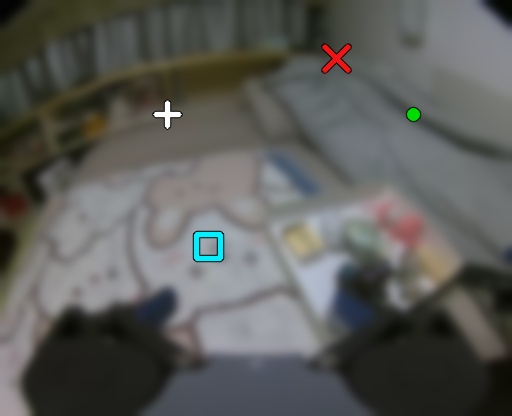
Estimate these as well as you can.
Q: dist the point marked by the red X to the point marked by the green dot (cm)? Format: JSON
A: {"value_cm": 49.8}
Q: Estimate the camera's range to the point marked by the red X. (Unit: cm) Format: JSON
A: {"value_cm": 85.6}
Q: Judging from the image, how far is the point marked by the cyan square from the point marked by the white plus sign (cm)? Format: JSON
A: {"value_cm": 93.4}
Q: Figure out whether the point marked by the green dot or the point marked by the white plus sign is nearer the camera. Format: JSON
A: {"value": "point marked by the green dot"}
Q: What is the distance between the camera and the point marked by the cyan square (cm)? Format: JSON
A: {"value_cm": 44.8}
